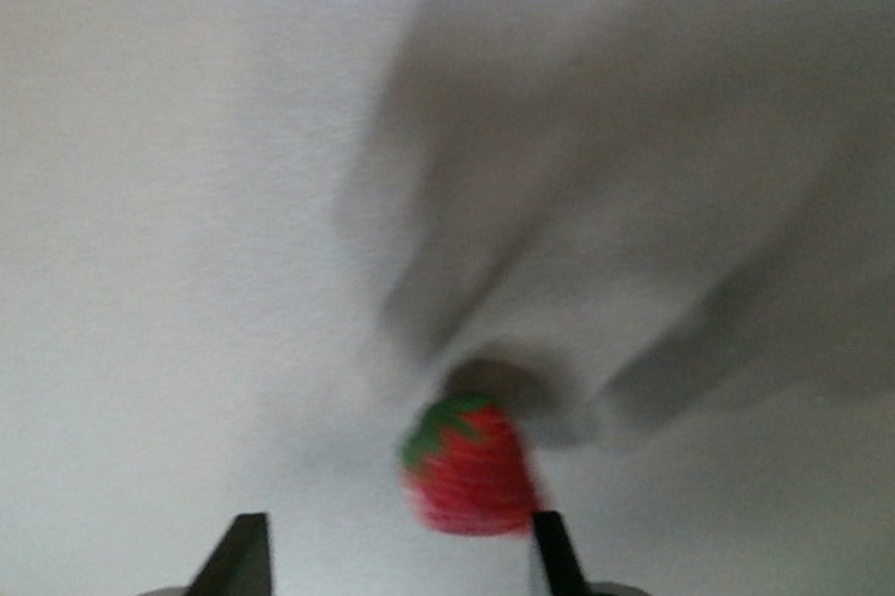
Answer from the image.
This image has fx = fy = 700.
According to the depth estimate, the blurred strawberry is 15.7 cm from the camera.
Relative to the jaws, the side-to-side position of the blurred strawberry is 1.8 cm to the right.
